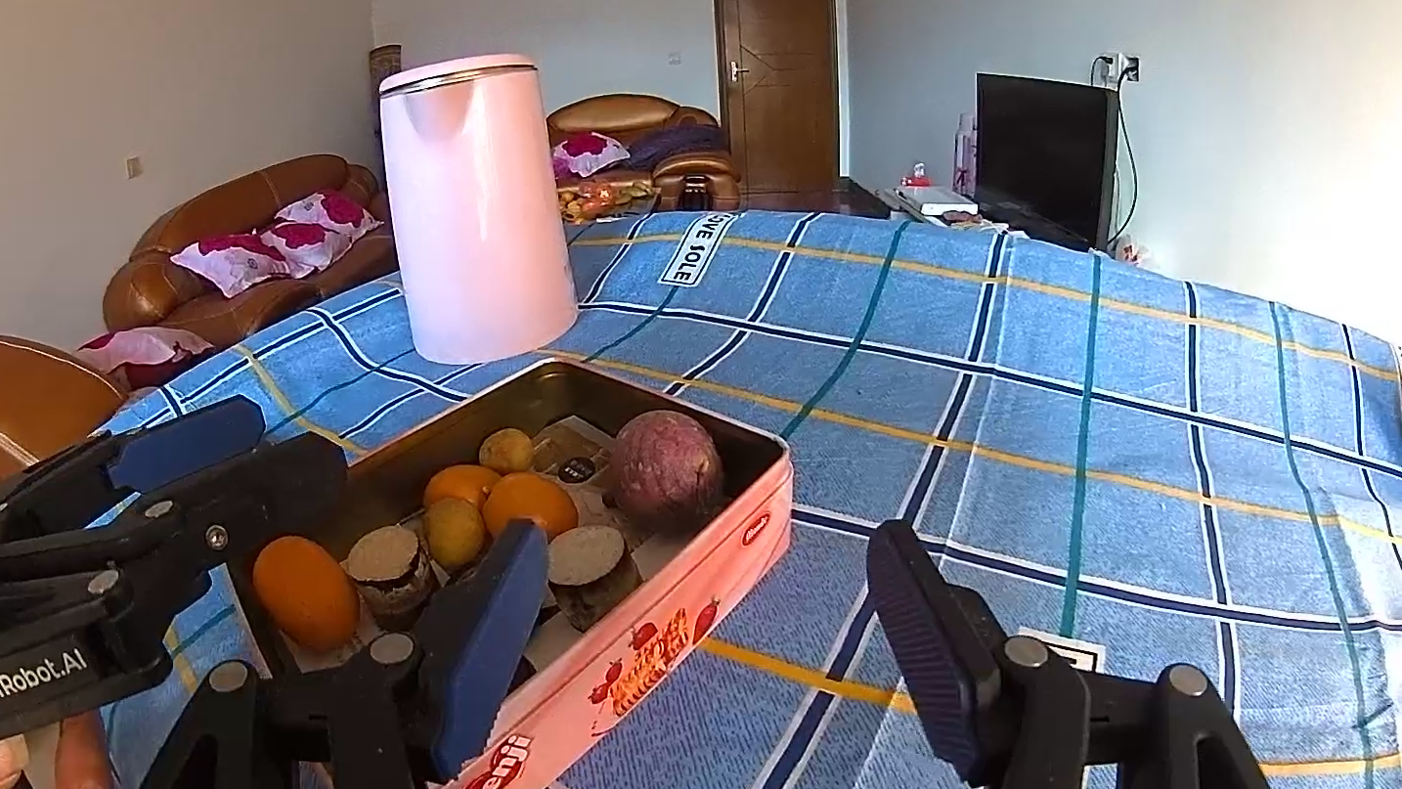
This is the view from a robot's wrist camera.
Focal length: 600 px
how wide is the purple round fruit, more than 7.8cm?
No.

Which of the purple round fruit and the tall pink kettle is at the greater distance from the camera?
tall pink kettle

